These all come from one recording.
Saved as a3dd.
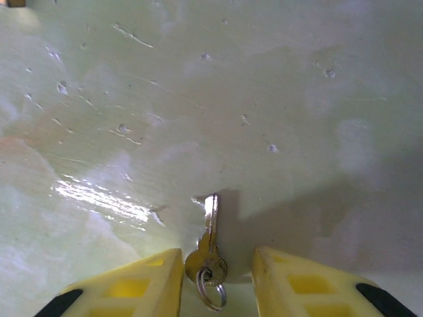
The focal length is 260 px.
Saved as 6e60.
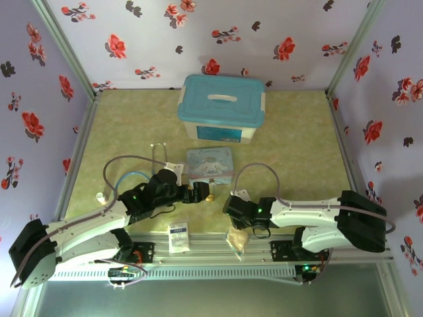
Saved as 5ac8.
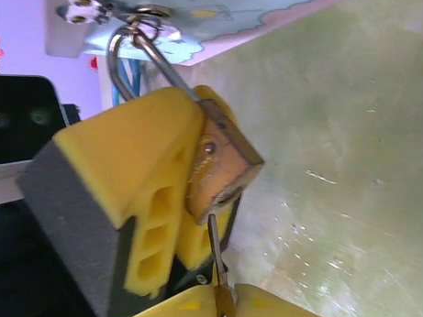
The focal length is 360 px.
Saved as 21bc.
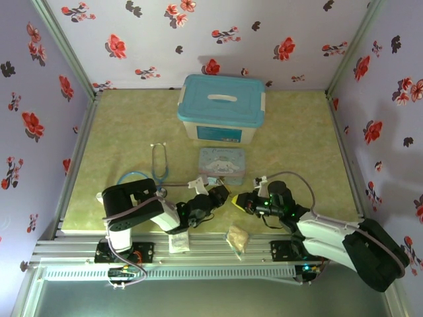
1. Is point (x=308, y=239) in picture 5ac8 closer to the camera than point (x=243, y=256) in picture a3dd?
nope
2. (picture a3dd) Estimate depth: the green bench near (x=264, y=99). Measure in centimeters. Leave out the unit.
8.9
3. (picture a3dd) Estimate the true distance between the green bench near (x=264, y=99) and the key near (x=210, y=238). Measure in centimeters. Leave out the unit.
5.3
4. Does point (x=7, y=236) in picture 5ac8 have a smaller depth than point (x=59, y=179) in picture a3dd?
nope
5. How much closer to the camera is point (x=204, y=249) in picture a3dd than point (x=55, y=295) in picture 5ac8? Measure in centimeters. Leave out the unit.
3.1
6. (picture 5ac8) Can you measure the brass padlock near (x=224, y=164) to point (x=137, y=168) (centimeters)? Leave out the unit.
2.3
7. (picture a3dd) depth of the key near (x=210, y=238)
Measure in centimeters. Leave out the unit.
9.4
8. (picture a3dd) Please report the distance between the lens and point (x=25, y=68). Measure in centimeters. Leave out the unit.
9.4
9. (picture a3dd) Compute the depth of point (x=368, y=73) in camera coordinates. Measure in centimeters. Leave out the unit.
8.5
